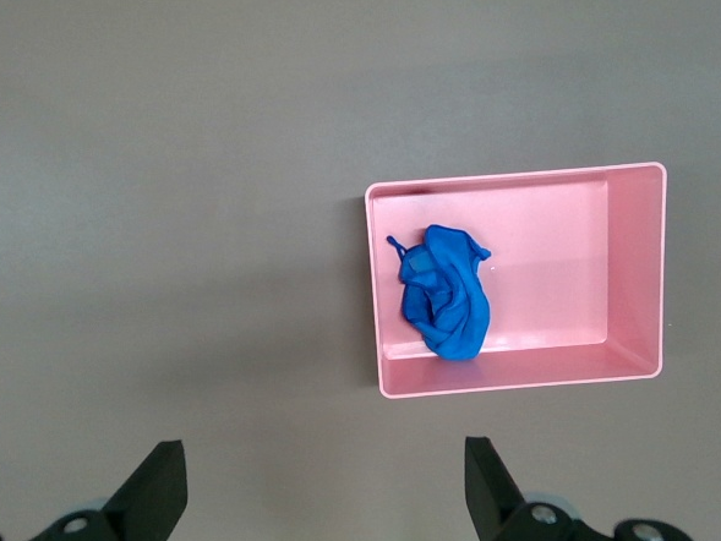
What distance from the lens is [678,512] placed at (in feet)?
2.20

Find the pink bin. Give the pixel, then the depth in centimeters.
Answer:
(556,253), 61.4 centimeters

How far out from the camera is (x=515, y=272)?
61.8 centimetres

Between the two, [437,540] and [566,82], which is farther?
[437,540]

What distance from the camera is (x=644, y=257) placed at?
54.5 cm

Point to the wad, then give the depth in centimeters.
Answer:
[447,294], 58.7 centimeters

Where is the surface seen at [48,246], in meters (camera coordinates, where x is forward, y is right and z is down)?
(0.612, -0.409, -0.031)

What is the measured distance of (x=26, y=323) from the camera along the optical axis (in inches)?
24.70

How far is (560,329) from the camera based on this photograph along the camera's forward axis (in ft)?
2.07

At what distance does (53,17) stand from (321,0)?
328 millimetres

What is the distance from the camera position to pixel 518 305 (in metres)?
0.62

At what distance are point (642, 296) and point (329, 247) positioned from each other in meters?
0.38

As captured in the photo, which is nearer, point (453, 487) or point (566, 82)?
point (566, 82)

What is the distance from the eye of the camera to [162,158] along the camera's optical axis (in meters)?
0.60

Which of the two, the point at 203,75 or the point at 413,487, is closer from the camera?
the point at 203,75

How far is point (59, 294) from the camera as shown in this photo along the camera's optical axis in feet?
2.04

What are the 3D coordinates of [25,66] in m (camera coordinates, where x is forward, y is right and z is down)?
(0.580, -0.416, -0.253)

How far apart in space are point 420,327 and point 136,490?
1.620ft

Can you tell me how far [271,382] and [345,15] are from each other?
0.48 metres
